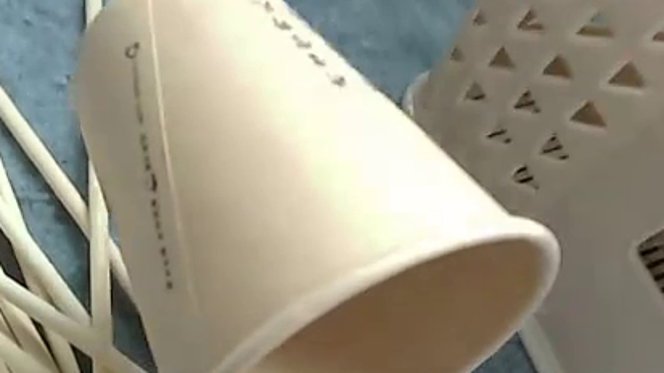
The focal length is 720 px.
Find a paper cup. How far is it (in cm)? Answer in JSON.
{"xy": [325, 274], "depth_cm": 9.8}
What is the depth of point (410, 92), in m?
0.265
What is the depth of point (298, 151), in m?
0.111
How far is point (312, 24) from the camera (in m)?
0.274
